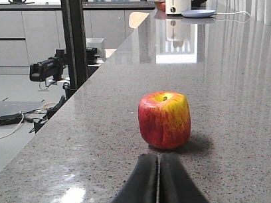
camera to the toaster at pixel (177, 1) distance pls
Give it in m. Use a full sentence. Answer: The range from the camera to the toaster at pixel (177, 1) is 2.138 m.
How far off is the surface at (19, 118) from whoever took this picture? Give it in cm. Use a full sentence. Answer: Measured from the camera, the surface at (19, 118) is 281.3 cm away.
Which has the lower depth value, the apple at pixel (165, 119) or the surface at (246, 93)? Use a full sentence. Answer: Of the surface at (246, 93) and the apple at pixel (165, 119), the one nearer the lens is the apple at pixel (165, 119).
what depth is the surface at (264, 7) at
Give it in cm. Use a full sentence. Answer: Relative to the camera, the surface at (264, 7) sits at a depth of 171.1 cm.
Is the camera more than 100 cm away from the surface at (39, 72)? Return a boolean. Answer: true
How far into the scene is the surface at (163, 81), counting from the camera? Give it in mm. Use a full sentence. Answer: Relative to the camera, the surface at (163, 81) sits at a depth of 701 mm.
